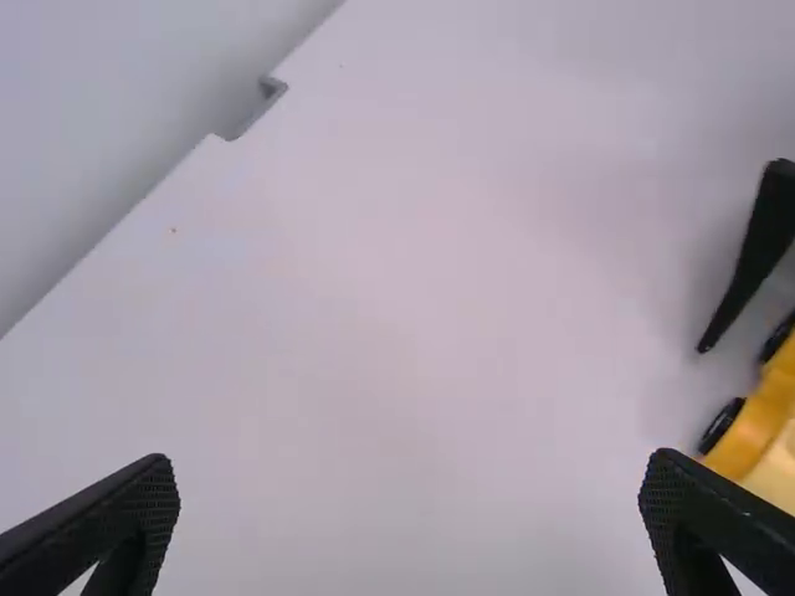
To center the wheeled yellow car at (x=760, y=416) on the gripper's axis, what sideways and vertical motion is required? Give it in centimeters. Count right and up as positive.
12.6, -4.0

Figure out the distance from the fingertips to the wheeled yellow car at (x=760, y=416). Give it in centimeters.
14.8

